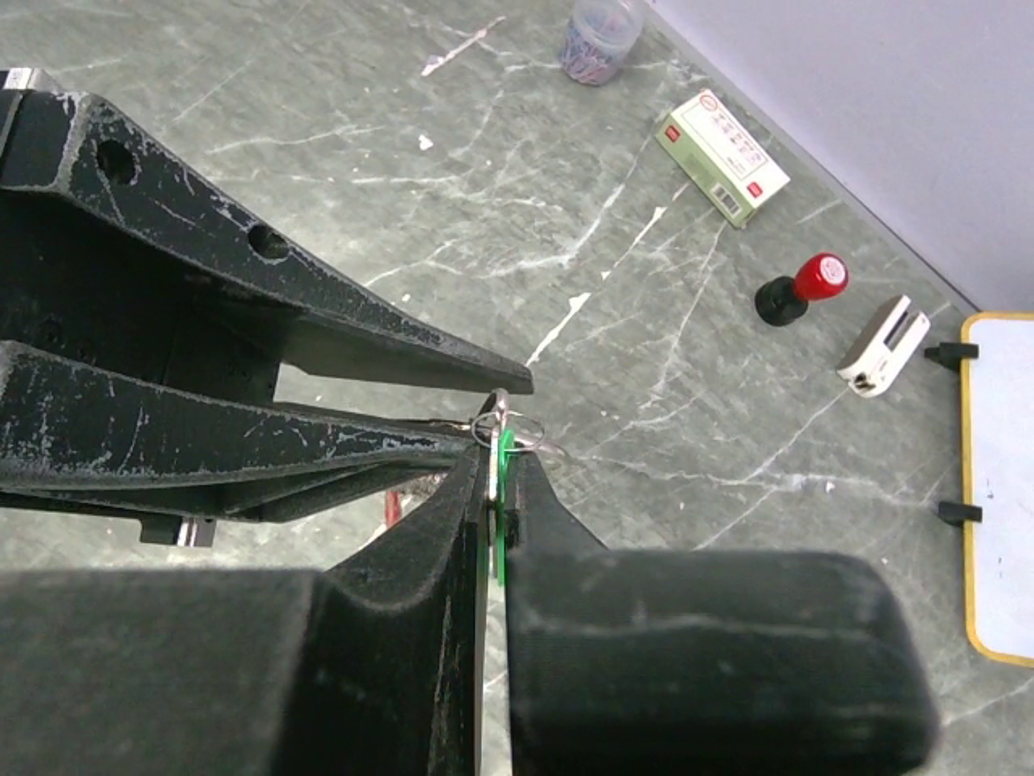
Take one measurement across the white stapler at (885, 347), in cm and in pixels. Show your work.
True size: about 4.4 cm
Opposite edges: (862, 330), (905, 362)
Size in the image = sqrt((905 - 862)^2 + (362 - 330)^2) = 54 px
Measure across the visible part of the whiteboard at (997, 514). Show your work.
True size: about 29.5 cm
Opposite edges: (997, 314), (997, 658)
Size in the image = 658 - 314 = 344 px
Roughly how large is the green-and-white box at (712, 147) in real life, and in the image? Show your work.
True size: about 11.0 cm
Opposite edges: (676, 108), (762, 202)
Size in the image = sqrt((762 - 676)^2 + (202 - 108)^2) = 127 px
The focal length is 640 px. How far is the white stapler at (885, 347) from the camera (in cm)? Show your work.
Distance from the camera = focal length * true size / size in the image = 640 * 4.4 / 54 = 52.1 cm
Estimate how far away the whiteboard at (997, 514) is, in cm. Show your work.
Distance from the camera = focal length * true size / size in the image = 640 * 29.5 / 344 = 54.9 cm
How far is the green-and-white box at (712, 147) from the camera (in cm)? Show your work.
Distance from the camera = focal length * true size / size in the image = 640 * 11.0 / 127 = 55.4 cm
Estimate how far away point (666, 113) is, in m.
0.587
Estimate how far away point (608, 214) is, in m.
0.541
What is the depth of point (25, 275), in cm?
11.2
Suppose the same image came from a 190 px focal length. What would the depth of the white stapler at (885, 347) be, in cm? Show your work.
Distance from the camera = focal length * true size / size in the image = 190 * 4.4 / 54 = 15.5 cm
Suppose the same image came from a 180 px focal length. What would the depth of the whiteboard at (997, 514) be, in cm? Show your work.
Distance from the camera = focal length * true size / size in the image = 180 * 29.5 / 344 = 15.4 cm
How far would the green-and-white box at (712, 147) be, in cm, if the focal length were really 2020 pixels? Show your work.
Distance from the camera = focal length * true size / size in the image = 2020 * 11.0 / 127 = 175.0 cm
